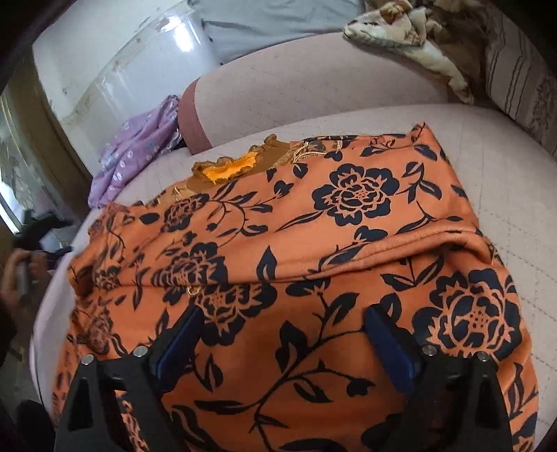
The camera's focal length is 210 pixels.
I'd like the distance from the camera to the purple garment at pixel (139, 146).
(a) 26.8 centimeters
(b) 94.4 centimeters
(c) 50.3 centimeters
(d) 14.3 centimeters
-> c
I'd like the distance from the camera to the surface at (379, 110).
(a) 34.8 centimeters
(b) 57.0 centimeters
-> a
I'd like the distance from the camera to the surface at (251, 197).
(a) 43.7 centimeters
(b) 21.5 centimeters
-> b
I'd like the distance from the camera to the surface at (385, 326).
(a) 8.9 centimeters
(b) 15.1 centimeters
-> a
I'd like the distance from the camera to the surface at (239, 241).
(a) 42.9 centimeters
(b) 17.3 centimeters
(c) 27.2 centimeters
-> b
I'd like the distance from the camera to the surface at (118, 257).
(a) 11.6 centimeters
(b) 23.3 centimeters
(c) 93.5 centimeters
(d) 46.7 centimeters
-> b
